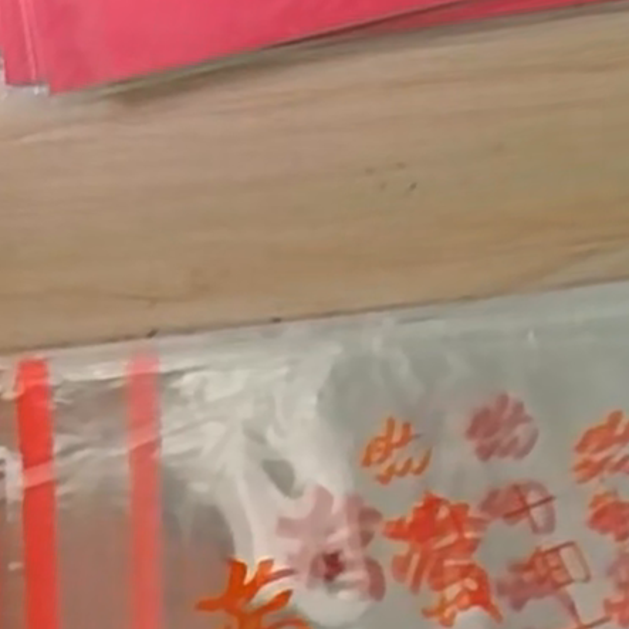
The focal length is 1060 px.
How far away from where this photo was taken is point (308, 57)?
0.468 metres

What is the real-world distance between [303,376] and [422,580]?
86 mm

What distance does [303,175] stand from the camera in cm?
45.7

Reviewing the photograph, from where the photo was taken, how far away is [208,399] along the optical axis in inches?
16.16

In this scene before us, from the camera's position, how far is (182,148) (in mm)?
458

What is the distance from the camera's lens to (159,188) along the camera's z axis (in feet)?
1.486

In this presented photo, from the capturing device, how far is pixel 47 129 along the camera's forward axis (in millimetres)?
453

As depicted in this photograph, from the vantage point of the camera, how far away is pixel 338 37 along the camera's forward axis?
0.467 m

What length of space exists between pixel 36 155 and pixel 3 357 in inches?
3.71

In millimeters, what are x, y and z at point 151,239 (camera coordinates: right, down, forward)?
(-69, -32, 446)

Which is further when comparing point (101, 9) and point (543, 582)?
point (101, 9)

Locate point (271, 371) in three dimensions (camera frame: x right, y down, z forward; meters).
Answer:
(-0.017, 0.022, 0.421)

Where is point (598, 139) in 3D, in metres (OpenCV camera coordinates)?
(0.123, -0.077, 0.470)

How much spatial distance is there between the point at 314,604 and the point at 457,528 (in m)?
0.060

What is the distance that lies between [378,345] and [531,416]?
2.51 inches

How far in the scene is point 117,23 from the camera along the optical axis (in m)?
0.456

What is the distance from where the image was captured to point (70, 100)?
0.451 metres

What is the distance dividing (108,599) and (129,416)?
6.6 centimetres

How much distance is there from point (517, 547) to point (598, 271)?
0.117 meters

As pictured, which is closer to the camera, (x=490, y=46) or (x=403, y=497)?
(x=403, y=497)

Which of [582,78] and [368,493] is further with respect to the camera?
[582,78]
